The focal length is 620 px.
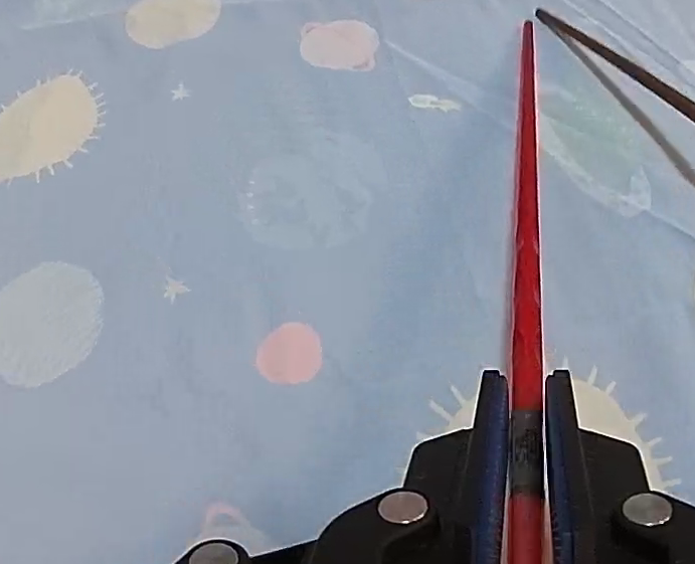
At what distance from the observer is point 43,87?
0.254m

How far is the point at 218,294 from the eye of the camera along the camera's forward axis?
0.614 feet

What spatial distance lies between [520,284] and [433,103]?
9.9 cm

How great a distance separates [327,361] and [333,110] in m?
0.102

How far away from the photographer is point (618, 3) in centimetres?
26.1

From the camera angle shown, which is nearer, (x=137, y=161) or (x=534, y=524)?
(x=534, y=524)

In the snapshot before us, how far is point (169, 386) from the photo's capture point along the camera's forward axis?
6.77 inches

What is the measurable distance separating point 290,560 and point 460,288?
11.2 centimetres

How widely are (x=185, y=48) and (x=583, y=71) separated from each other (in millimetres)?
175

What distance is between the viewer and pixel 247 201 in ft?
0.678

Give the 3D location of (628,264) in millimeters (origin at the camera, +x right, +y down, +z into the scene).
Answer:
(87, -5, 179)

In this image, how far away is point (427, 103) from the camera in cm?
22.6

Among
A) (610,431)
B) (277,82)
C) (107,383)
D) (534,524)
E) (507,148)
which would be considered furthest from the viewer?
(277,82)

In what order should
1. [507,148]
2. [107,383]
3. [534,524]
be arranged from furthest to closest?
[507,148]
[107,383]
[534,524]

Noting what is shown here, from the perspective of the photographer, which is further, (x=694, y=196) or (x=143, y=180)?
(x=143, y=180)

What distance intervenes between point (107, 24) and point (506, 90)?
0.201 metres

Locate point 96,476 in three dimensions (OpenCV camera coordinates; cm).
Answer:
(-7.3, 5.4, 15.8)

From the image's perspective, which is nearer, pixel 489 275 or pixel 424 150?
pixel 489 275

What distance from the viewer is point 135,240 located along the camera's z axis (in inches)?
7.93

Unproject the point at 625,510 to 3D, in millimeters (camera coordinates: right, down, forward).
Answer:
(36, 32, 74)

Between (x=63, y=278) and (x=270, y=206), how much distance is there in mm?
76

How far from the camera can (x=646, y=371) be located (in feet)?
0.521

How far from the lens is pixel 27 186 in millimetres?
221
